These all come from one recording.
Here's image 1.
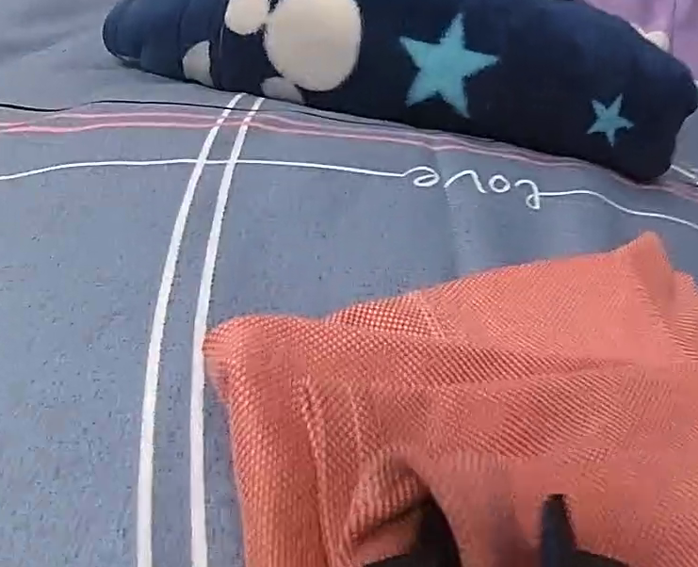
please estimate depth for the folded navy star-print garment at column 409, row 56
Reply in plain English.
Approximately 12.2 inches.
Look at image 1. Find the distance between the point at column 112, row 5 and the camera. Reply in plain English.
18.8 inches or so.
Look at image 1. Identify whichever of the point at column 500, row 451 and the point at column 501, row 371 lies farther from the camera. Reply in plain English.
The point at column 501, row 371 is more distant.
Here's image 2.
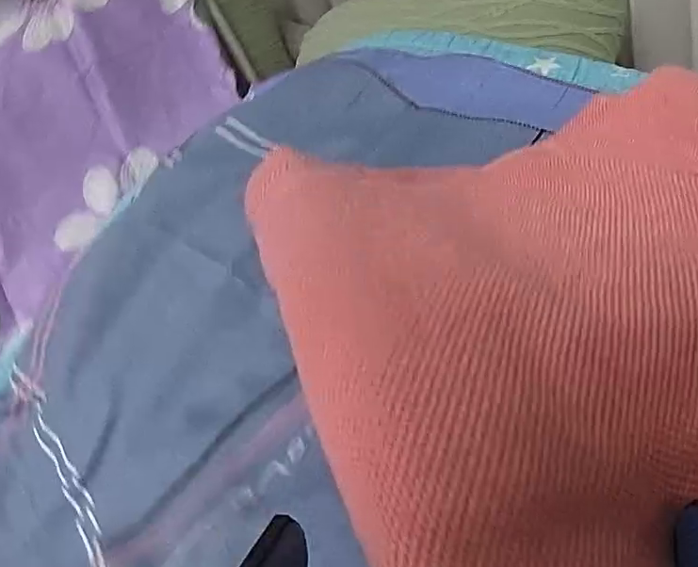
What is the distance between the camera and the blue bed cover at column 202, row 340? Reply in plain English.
It's 15.5 inches away.
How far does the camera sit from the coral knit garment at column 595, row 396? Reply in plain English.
The depth is 4.0 inches.
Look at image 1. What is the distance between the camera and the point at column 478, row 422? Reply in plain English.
About 5.4 inches.
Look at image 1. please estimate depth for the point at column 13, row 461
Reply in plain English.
Approximately 5.2 inches.
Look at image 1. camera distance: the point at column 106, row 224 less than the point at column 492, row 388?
No.
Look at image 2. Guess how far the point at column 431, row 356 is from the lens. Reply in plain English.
Depth: 4.3 inches.
